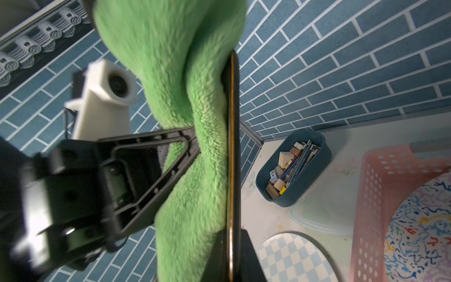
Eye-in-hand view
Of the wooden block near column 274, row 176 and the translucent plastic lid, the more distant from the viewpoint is the wooden block.
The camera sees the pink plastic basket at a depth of 316 millimetres.
